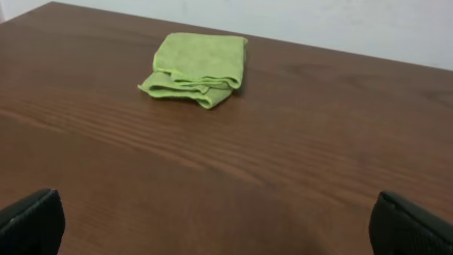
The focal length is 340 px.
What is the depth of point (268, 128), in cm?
40.0
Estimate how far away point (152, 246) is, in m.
0.265
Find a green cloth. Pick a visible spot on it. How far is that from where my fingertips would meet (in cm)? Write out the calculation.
Where the fingertips would meet: at (211, 207), depth ~ 9.5 cm
Green cloth: at (199, 60), depth ~ 45.0 cm
Ahead = object depth - fingertip depth = 45.0 - 9.5 = 35.5 cm
Right of the fingertips ~ -2.0 cm
Down from the fingertips ~ -7.1 cm
Total distance = sqrt(ahead**2 + right**2 + down**2) = sqrt(35.5**2 + (-2.0)**2 + (-7.1)**2) = 36.3 cm
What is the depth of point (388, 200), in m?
0.087
